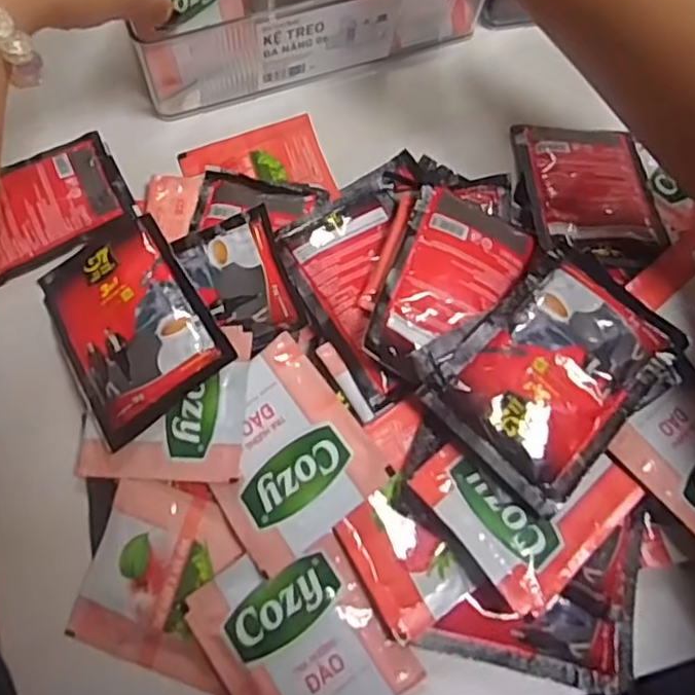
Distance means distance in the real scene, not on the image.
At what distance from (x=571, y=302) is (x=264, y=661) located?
0.630 ft

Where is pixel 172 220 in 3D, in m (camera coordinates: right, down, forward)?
(-0.090, -0.065, 0.321)

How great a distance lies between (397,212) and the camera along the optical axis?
12.55 inches

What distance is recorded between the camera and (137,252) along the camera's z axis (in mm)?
306

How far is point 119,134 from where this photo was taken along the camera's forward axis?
34.3cm

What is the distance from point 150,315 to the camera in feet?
0.955

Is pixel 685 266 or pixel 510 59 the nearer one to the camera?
pixel 685 266

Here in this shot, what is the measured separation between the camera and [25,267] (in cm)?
31.2

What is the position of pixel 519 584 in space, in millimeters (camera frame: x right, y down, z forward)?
(64, 87, 275)

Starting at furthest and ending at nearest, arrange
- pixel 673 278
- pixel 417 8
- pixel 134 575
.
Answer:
pixel 417 8 → pixel 673 278 → pixel 134 575

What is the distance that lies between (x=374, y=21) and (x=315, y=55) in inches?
1.49

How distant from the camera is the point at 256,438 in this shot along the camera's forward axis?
28.2 cm

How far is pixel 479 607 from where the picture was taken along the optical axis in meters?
0.291

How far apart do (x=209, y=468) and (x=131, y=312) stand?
79mm

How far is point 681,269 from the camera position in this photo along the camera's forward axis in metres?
0.319

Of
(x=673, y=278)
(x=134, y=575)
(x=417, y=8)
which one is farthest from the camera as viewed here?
(x=417, y=8)

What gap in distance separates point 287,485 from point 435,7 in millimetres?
276

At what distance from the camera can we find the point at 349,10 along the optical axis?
1.066ft

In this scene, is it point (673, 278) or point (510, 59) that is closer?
point (673, 278)

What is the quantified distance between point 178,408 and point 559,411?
159mm

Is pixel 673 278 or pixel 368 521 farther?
pixel 673 278

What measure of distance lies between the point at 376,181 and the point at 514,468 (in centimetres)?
15.0

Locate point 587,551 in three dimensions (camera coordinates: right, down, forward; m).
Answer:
(0.094, 0.078, 0.287)
